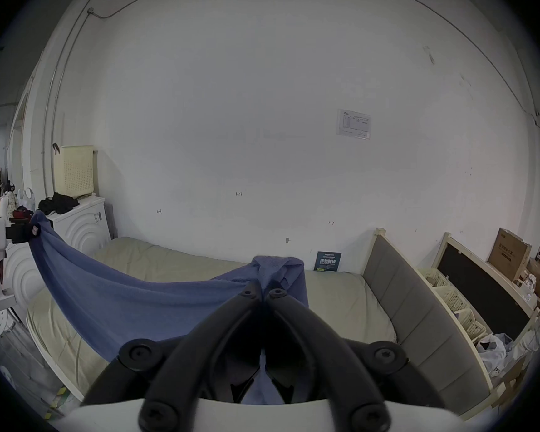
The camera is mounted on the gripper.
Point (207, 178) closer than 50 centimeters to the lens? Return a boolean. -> false
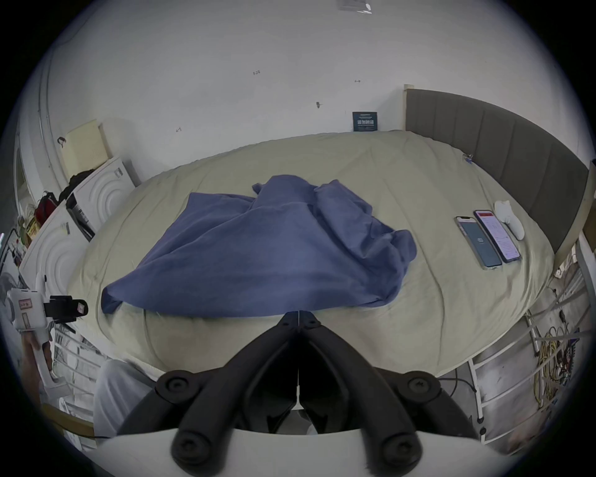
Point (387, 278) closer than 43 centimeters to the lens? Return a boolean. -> true
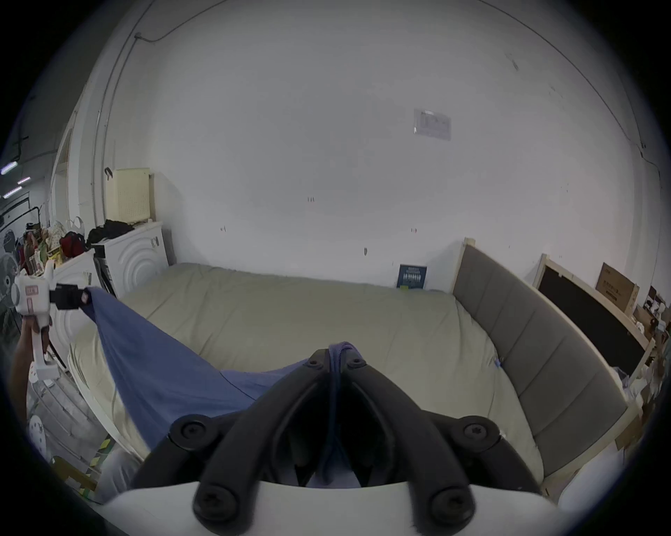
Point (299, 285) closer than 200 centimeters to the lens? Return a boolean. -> true
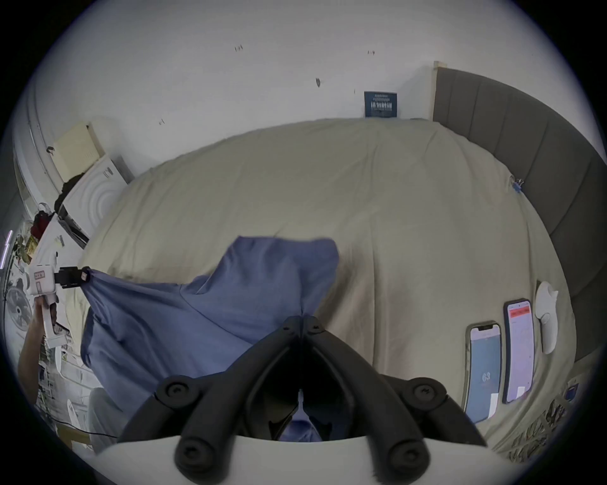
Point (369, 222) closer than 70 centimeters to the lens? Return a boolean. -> true
